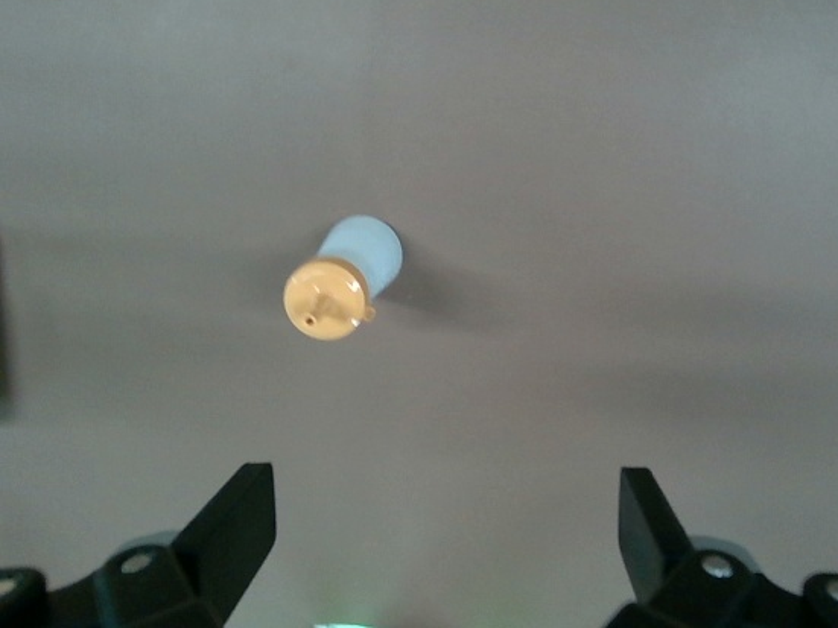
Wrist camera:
Compute the distance from the fingertips to the bottle at x=345, y=279.
A) 39.7 centimetres
B) 65.0 centimetres
C) 106.5 centimetres
D) 24.2 centimetres

D) 24.2 centimetres

